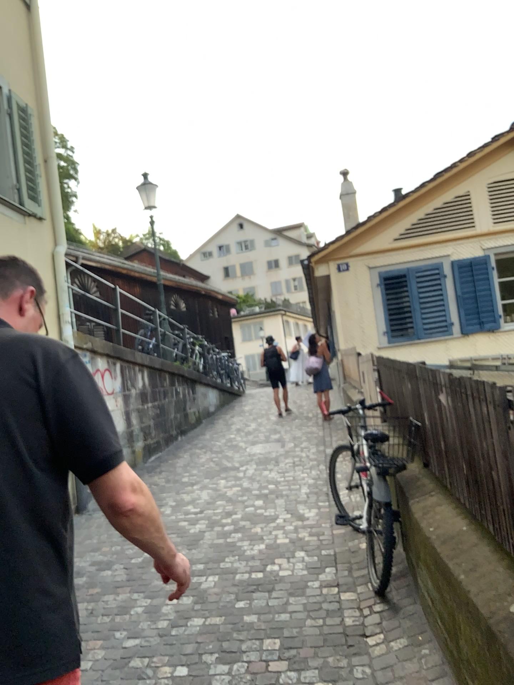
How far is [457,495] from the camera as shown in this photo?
2479mm

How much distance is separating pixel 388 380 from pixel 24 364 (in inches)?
133

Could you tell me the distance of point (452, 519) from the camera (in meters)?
2.58

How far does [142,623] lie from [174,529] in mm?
1564

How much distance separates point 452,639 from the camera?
229 cm

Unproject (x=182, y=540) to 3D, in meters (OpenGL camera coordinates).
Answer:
(-0.60, -1.59, -4.59)

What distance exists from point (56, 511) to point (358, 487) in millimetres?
3551

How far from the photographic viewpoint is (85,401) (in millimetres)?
1096

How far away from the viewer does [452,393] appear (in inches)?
93.0

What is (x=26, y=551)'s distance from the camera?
1.03m

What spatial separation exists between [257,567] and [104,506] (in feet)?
9.91

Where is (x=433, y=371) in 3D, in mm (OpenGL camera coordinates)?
(825, -148, -2709)

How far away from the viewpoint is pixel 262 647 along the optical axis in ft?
9.43

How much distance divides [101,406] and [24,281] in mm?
412

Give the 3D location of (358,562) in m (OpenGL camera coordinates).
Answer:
(0.66, -1.45, -3.77)

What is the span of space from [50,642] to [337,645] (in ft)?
7.05

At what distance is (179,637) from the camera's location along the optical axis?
3.06 meters

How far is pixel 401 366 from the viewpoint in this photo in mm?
3783
